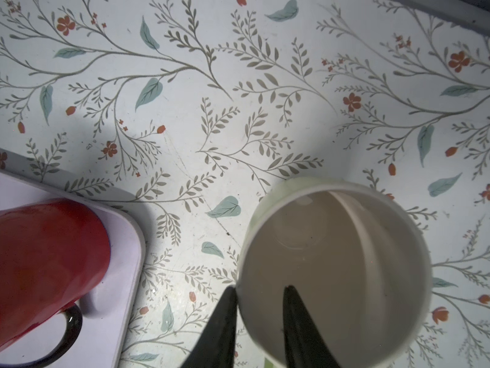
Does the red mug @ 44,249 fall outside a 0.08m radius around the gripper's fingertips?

Yep.

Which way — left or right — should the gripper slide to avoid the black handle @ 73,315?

right

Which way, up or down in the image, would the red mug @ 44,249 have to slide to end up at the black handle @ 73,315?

down

